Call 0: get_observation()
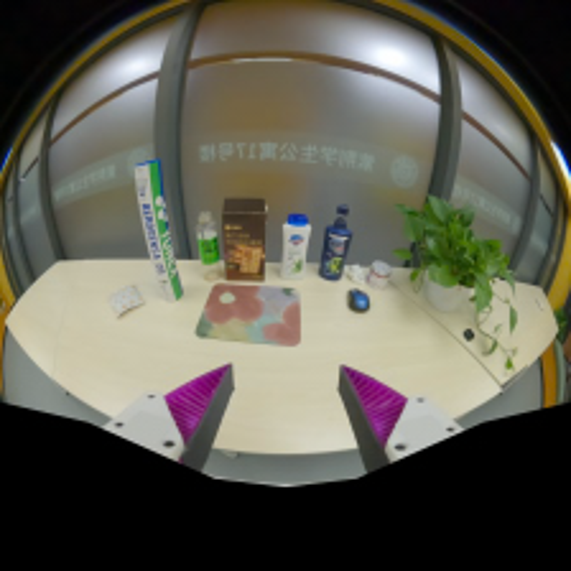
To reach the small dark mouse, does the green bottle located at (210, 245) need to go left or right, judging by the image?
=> right
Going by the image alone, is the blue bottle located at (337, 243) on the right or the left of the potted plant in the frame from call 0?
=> left
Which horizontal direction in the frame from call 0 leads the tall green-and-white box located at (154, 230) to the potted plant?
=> right
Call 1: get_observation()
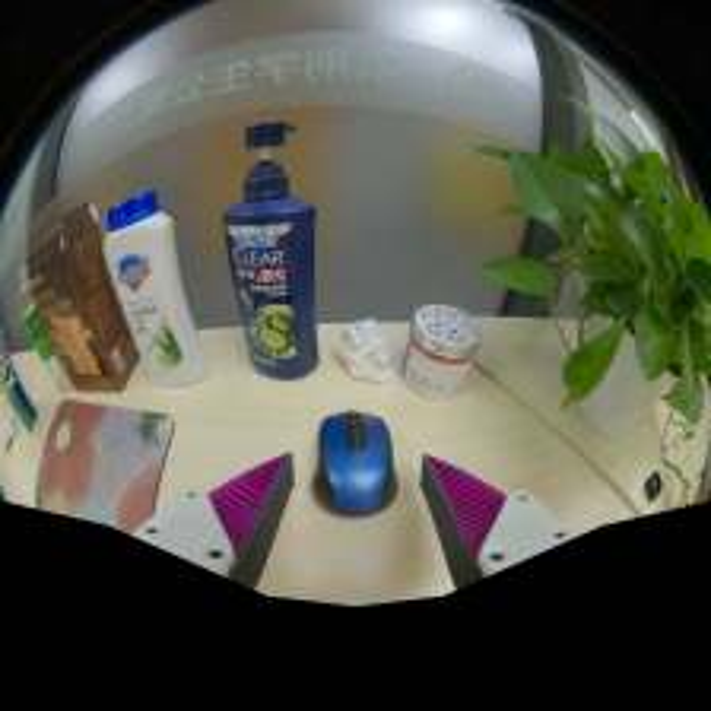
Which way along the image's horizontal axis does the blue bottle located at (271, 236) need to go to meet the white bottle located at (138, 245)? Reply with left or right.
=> left
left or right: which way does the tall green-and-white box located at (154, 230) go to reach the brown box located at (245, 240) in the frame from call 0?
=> right
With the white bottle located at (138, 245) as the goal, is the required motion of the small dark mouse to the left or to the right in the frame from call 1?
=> left
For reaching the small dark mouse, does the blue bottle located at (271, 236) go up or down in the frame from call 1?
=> down
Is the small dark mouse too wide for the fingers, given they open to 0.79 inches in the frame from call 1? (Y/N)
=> Y
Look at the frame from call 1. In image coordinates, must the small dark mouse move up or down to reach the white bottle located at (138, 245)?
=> up
